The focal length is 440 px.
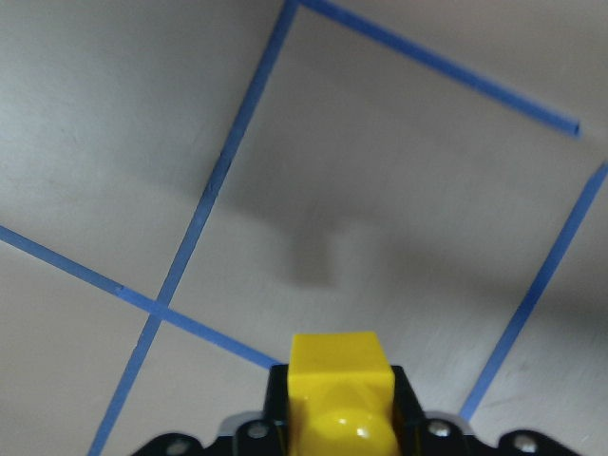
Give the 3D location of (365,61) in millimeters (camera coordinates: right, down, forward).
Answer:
(40, -114, 298)

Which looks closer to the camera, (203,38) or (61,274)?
(203,38)

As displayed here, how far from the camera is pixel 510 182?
12.07 inches

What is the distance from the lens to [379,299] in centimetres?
31.8

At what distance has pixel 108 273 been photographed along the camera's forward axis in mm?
320

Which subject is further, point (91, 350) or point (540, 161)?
point (91, 350)

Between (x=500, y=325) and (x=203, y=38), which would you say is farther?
(x=500, y=325)

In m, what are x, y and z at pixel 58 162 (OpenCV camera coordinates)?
(-0.175, -0.047, 0.311)

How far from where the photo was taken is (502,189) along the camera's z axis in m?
0.307

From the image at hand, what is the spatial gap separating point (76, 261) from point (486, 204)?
0.972 feet

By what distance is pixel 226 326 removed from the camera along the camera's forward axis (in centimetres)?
32.2

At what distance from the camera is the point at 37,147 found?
31.0 cm

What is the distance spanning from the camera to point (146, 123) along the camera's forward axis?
30.6cm

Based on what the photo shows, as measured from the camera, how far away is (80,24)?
0.299m

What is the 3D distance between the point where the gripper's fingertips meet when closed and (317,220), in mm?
165

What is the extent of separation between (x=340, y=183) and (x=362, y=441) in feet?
0.682

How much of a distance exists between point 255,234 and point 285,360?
0.316ft

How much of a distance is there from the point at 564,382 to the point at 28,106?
43.2cm

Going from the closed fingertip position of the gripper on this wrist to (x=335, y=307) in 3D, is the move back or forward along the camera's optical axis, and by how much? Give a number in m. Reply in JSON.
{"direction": "forward", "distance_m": 0.159}

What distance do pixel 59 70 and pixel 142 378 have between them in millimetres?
228

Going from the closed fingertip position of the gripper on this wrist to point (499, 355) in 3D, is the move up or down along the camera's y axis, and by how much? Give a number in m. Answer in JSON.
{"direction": "down", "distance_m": 0.034}

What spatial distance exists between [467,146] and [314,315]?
0.161 metres

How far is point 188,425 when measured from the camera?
1.090 feet

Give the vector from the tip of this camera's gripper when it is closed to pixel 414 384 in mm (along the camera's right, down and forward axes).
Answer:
(67, 57, 165)

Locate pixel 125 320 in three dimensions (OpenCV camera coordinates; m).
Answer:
(-0.133, 0.067, 0.323)
